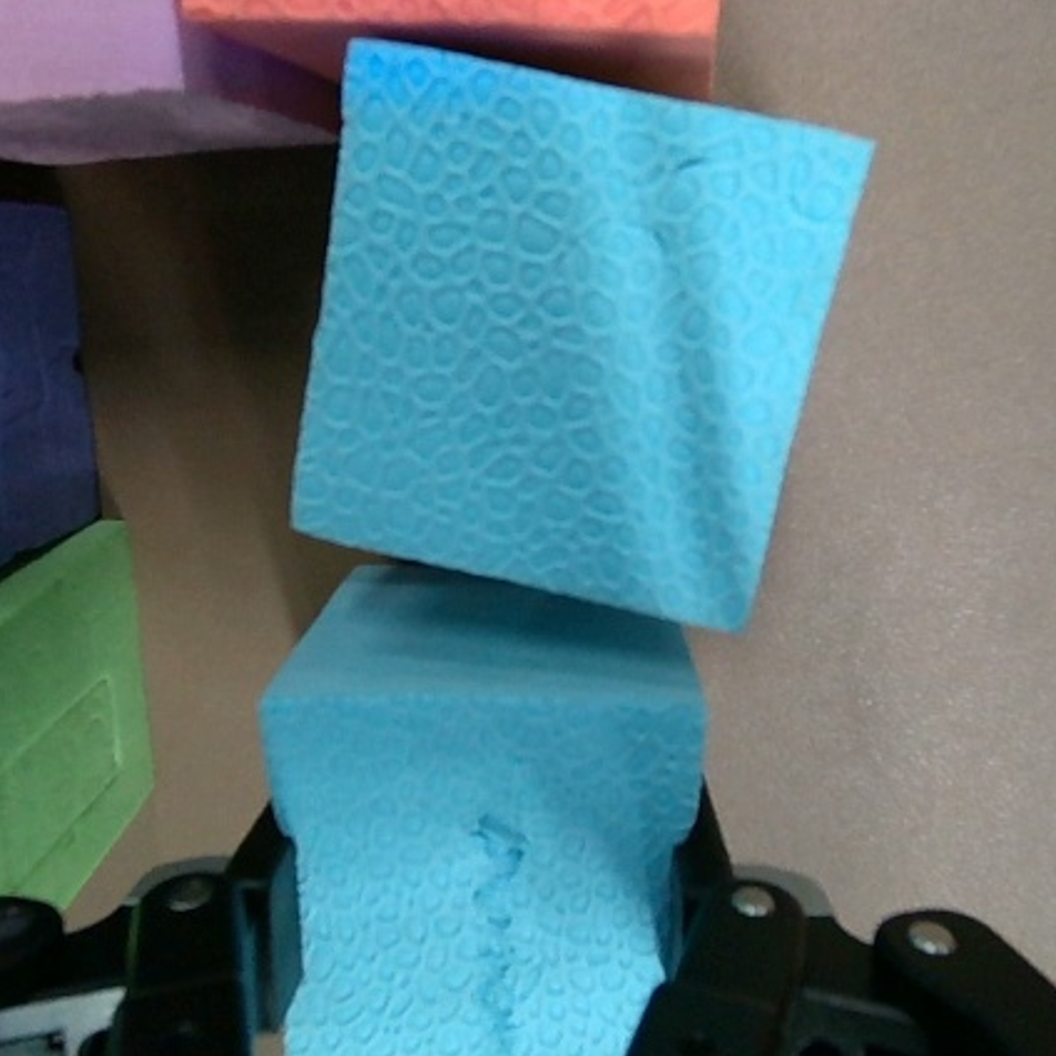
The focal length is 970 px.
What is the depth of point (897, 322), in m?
0.164
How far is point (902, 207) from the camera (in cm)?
16.0
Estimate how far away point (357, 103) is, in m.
0.108
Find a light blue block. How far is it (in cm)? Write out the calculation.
Pixel: (581, 282)
Endpoints: (513, 579), (613, 88)
Size in pixels = √((613 - 513)² + (579 - 88)²) = 501 px
Real size ≈ 5.8 cm
Depth = focal length · real size / size in pixels = 970 · 5.8 / 501 = 11.2 cm
